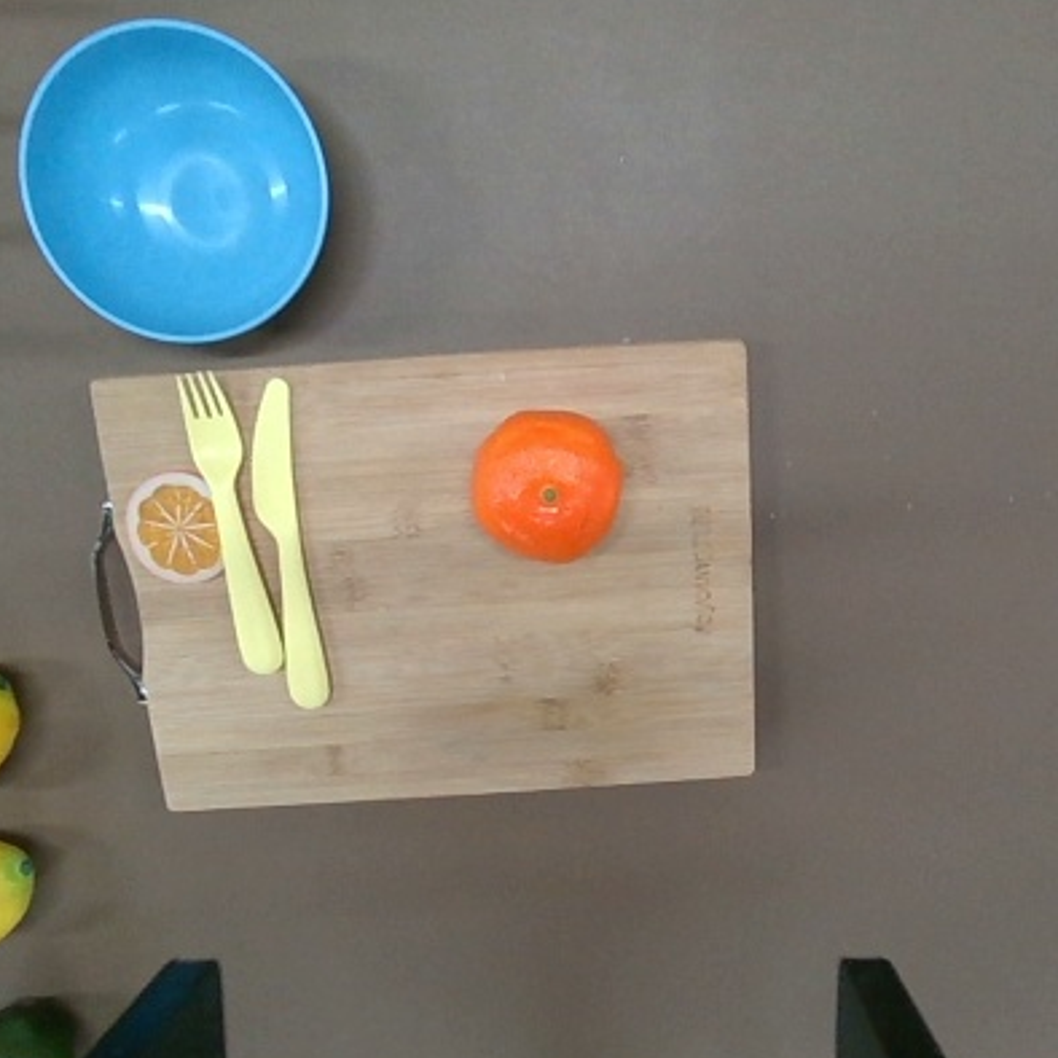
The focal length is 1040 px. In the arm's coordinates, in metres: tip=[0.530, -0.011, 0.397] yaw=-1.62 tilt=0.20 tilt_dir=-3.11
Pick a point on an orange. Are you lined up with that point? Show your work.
Orange: pixel (546, 476)
Spot straight below the gripper: (563, 517)
Gap right in the image ≈ -0.007 m
Gap up in the image ≈ 0.020 m
Image right, in the arm's axes = (cos(yaw), sin(yaw)) = (cos(-1.62), sin(-1.62)) = (-0.049, -0.999)
Image up, in the arm's axes = (-sin(yaw), cos(yaw)) = (0.999, -0.049)
Move = gap right · image right + gap up · image up = -0.007 · (-0.049, -0.999) + 0.020 · (0.999, -0.049) = (0.020, 0.006) m
Goal = tip + move = (0.530, -0.011) + (0.020, 0.006) = (0.550, -0.005) m
Length of the move = √(0.020² + 0.006²) = 0.021 m
Lined up (within 0.02 m)? 0.021 ≥ 0.02, so no
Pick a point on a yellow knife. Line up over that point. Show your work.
Yellow knife: pixel (272, 449)
Spot straight below the gripper: (563, 517)
Gap right in the image ≈ -0.147 m
Gap up in the image ≈ 0.026 m
Image right, in the arm's axes = (cos(yaw), sin(yaw)) = (cos(-1.62), sin(-1.62)) = (-0.049, -0.999)
Image up, in the arm's axes = (-sin(yaw), cos(yaw)) = (0.999, -0.049)
Move = gap right · image right + gap up · image up = -0.147 · (-0.049, -0.999) + 0.026 · (0.999, -0.049) = (0.033, 0.146) m
Goal = tip + move = (0.530, -0.011) + (0.033, 0.146) = (0.563, 0.135) m
Length of the move = √(0.033² + 0.146²) = 0.150 m
Lined up already (within 0.02 m)? 0.150 ≥ 0.02, so no
